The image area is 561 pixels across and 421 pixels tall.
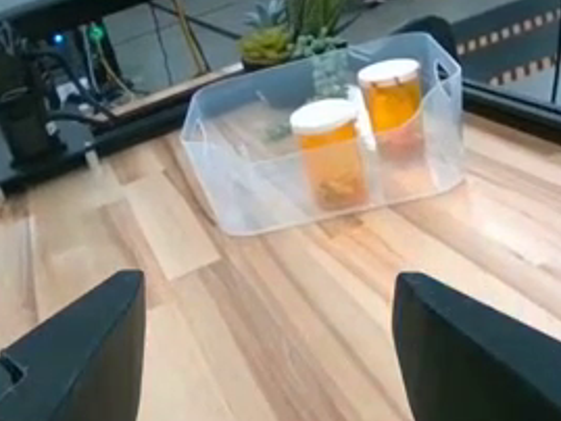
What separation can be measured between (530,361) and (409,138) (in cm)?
40.2

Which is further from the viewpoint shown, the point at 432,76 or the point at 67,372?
the point at 432,76

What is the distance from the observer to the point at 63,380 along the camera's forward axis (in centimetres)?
6.7

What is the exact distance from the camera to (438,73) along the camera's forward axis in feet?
1.724

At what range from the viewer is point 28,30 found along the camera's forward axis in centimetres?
110.0

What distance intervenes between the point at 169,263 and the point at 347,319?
0.529ft

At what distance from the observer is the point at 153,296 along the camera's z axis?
461 mm

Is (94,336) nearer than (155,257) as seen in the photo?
Yes

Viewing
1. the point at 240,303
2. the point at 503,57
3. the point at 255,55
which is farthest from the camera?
the point at 503,57

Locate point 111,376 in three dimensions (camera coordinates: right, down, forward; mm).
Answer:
(-21, 20, 81)

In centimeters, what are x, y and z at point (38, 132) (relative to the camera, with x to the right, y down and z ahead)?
(-26.4, -8.5, 70.9)

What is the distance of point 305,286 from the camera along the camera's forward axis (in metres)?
0.428

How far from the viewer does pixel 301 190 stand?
48.4 cm

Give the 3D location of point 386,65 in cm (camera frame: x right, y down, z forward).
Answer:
(8.3, -11.6, 54.3)

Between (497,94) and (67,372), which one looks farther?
(497,94)

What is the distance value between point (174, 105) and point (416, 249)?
440 mm

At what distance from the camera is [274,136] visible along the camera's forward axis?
1.980ft

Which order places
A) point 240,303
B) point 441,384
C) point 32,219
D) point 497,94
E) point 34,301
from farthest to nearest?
point 32,219 > point 497,94 > point 34,301 > point 240,303 > point 441,384

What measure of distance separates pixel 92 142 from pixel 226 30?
3520 millimetres

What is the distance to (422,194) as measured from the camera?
48.9 cm

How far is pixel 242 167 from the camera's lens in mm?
479

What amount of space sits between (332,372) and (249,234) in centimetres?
16.7

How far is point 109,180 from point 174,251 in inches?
7.72
